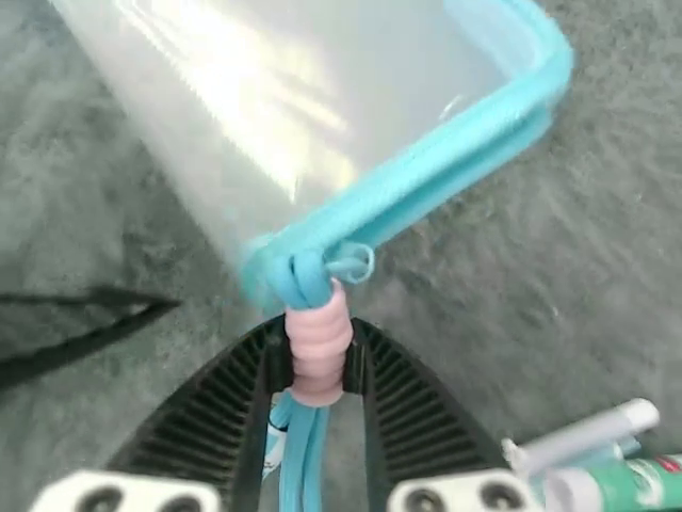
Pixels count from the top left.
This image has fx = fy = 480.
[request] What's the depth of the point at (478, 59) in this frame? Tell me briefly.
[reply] The camera is separated from the point at (478, 59) by 0.210 m.
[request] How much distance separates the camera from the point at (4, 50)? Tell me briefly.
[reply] In camera coordinates, the point at (4, 50) has a depth of 0.202 m.
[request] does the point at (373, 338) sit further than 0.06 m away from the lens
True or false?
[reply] True.
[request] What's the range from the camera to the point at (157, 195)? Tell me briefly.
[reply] The depth of the point at (157, 195) is 0.203 m.
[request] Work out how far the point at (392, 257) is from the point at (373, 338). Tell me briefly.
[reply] The distance separating the point at (392, 257) and the point at (373, 338) is roughly 0.087 m.
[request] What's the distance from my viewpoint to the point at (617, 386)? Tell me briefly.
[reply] The point at (617, 386) lies at roughly 0.216 m from the camera.
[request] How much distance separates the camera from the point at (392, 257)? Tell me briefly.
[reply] The point at (392, 257) sits 0.210 m from the camera.
